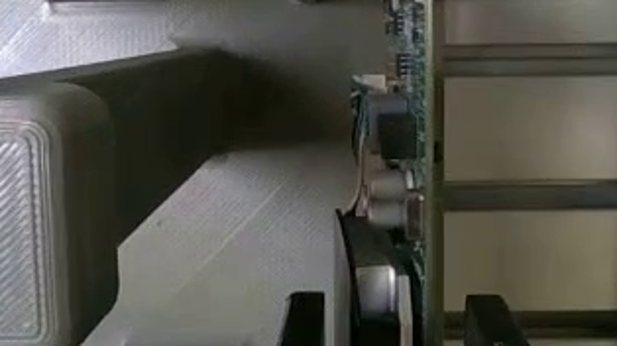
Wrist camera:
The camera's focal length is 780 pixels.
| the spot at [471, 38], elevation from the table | 0.000 m |
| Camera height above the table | 0.220 m |
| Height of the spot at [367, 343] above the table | 0.076 m |
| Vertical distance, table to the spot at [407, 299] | 0.078 m |
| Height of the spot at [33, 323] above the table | 0.141 m |
